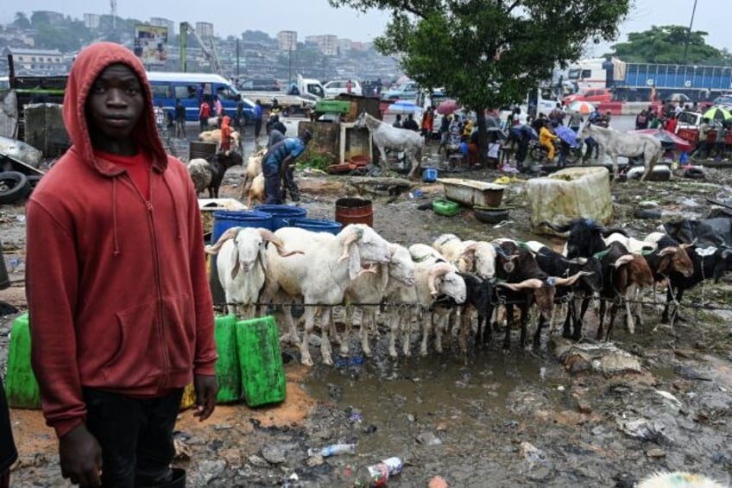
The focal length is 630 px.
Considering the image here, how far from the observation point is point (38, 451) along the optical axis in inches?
179

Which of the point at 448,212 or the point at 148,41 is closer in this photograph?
the point at 448,212

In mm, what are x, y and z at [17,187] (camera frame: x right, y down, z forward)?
(-6856, -1104, 12422)

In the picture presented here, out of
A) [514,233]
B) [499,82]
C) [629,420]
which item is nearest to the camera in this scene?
[629,420]

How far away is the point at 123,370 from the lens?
2082 millimetres

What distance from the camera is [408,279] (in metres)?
6.49

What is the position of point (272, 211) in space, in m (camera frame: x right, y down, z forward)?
(-1.25, -0.44, 8.41)

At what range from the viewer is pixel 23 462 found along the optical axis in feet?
14.4

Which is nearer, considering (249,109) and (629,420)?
(629,420)

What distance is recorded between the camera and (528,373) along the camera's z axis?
654 cm

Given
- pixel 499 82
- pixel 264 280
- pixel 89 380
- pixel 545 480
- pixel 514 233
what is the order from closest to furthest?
pixel 89 380 < pixel 545 480 < pixel 264 280 < pixel 514 233 < pixel 499 82

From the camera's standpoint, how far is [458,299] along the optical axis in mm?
6324

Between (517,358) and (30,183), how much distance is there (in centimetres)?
1096

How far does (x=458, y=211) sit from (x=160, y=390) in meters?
11.3

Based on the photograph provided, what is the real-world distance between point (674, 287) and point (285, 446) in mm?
5714

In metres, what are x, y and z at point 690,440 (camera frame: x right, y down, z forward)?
(2.72, 1.64, 5.29)

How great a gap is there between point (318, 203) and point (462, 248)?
6.70 meters

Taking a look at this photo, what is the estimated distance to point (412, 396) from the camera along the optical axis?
5.92 meters

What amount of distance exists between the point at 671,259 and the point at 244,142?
19.4m

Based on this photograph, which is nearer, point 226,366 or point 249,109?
point 226,366

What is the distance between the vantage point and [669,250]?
296 inches

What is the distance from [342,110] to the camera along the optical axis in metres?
19.8

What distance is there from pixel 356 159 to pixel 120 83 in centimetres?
1639
